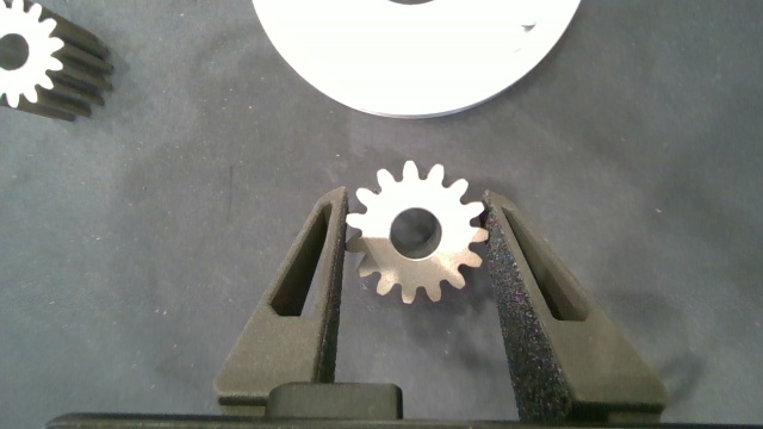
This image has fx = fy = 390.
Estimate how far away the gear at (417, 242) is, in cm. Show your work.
Physical size ≈ 3.8 cm
Edge pixels: (417, 169), (417, 287)
Size in the image = 287 − 169 = 118 px
Depth = focal length × physical size ÷ size in the image = 390 × 3.8 ÷ 118 = 12.6 cm
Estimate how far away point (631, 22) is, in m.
0.15
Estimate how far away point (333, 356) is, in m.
0.08
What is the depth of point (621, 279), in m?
0.16
